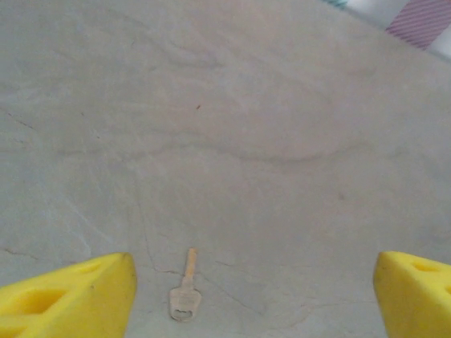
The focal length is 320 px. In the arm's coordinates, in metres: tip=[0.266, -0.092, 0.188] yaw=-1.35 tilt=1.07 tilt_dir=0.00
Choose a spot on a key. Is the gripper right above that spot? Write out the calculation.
Key: pixel (184, 298)
Where the gripper would land: (167, 320)
Gap right in the picture ≈ 0.011 m
Gap up in the picture ≈ 0.015 m
Picture right, in the arm's axes = (cos(yaw), sin(yaw)) = (cos(-1.35), sin(-1.35)) = (0.219, -0.976)
Picture up, in the arm's axes = (-sin(yaw), cos(yaw)) = (0.976, 0.219)
Move = gap right * picture right + gap up * picture up = 0.011 * (0.219, -0.976) + 0.015 * (0.976, 0.219) = (0.017, -0.007) m
Goal = tip + move = (0.266, -0.092) + (0.017, -0.007) = (0.283, -0.099) m
Length of the move = sqrt(0.017^2 + (-0.007)^2) = 0.018 m
Lined up (within 0.02 m)? 0.018 < 0.02, so yes
